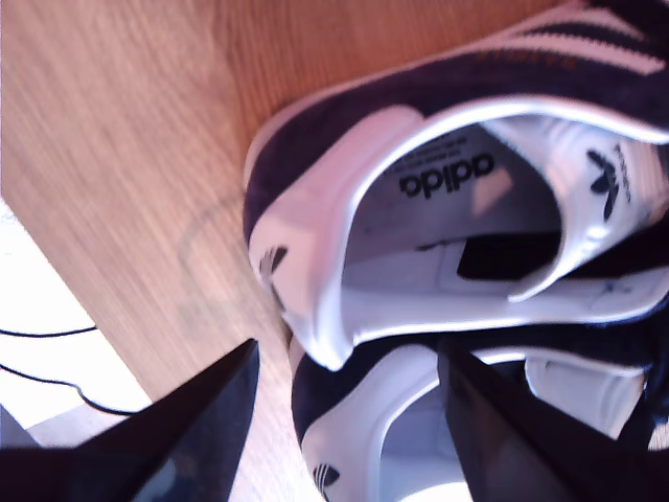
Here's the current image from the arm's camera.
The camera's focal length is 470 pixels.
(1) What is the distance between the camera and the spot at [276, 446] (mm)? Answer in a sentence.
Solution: Looking through the camera, the spot at [276, 446] is about 268 millimetres away.
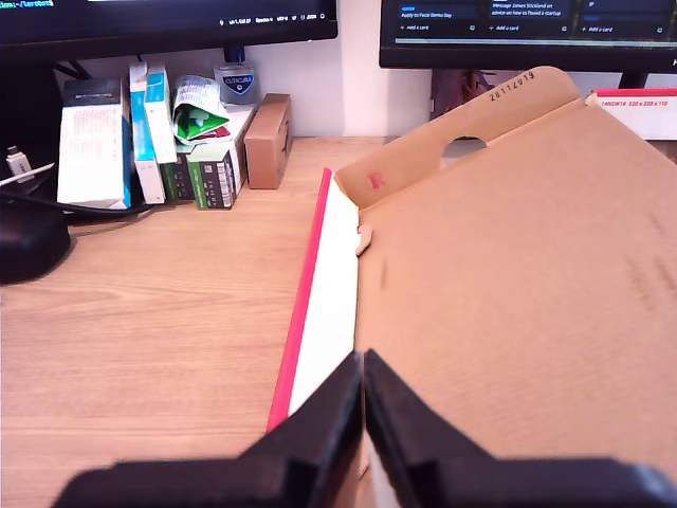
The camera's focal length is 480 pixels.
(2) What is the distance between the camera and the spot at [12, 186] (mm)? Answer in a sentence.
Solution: Looking through the camera, the spot at [12, 186] is about 459 millimetres away.
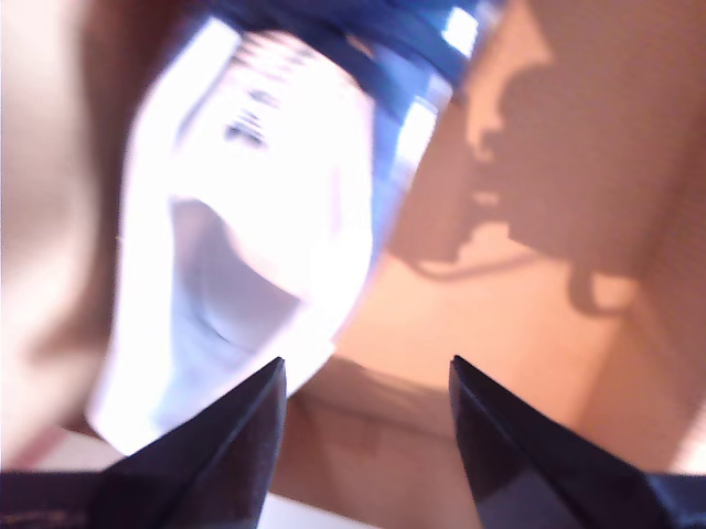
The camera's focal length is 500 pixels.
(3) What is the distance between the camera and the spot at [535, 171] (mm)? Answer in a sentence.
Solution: Looking through the camera, the spot at [535, 171] is about 200 millimetres away.
